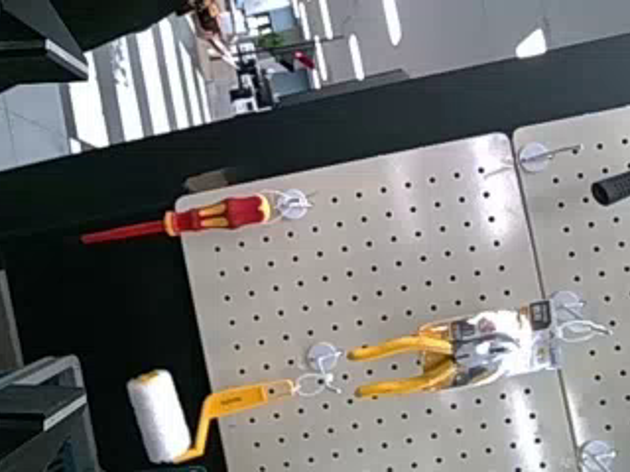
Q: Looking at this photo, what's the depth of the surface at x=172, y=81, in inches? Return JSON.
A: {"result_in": 181.4}
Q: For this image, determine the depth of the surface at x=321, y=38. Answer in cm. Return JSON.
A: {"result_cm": 637.9}
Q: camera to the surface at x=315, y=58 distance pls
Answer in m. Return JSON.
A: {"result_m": 7.087}
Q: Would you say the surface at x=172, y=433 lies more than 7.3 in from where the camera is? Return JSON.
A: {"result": true}
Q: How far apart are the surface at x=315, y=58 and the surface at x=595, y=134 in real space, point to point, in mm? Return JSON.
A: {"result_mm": 7181}
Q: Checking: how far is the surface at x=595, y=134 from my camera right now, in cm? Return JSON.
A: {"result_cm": 50.8}
